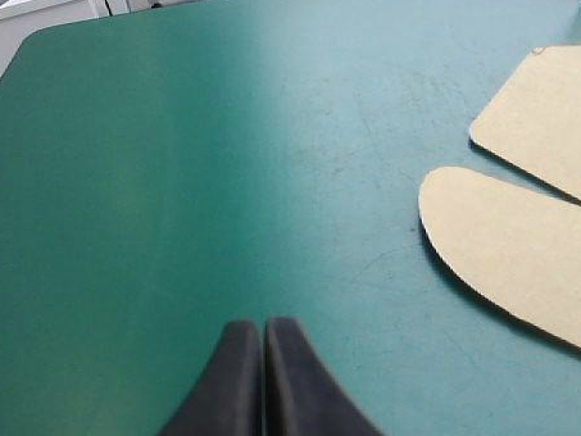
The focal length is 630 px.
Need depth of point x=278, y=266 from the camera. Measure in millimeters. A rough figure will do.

About 386 mm

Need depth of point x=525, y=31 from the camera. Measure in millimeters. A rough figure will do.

About 569 mm

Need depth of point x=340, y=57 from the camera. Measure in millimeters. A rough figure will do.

About 584 mm

